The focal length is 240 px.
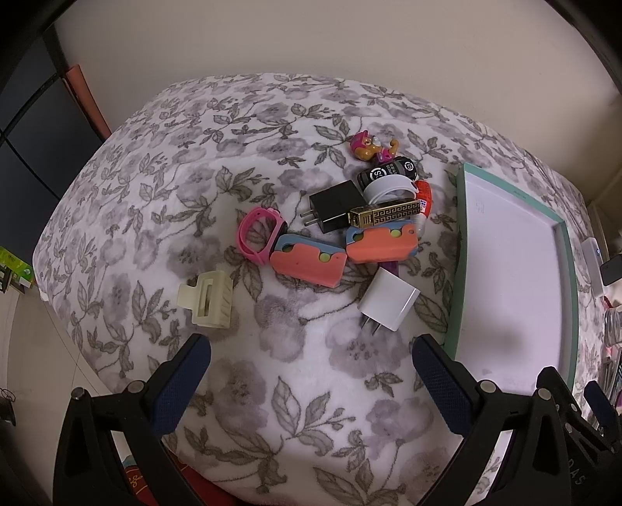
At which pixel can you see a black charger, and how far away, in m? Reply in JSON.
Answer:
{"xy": [334, 206], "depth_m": 0.238}

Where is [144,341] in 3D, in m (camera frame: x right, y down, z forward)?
(-0.189, 0.084, 0.216)

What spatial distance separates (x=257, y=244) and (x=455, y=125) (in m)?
0.429

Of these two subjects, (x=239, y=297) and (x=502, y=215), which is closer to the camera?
(x=239, y=297)

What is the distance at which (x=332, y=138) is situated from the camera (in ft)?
1.052

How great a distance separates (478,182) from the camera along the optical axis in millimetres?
270

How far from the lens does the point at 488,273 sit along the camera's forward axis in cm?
22.5

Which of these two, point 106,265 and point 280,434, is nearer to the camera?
point 280,434

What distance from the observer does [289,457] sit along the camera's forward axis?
0.555 feet

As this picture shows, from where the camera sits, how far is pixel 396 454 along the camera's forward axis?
0.536ft

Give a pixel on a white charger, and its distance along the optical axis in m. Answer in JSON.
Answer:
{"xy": [390, 304], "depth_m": 0.194}

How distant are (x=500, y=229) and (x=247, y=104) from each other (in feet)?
1.605

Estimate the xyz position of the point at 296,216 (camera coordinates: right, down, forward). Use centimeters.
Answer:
(-1.6, -5.8, 26.7)

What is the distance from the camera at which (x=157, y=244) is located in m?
0.263

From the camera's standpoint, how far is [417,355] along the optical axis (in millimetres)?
103

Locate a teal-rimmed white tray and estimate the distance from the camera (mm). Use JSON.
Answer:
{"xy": [457, 300], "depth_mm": 202}

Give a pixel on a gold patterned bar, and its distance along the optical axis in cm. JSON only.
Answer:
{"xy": [387, 215], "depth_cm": 22.3}

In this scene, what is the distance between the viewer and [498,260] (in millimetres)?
231

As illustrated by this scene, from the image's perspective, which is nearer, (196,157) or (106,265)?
(106,265)

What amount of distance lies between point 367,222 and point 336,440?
8.11 inches

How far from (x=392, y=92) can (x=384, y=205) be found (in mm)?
361
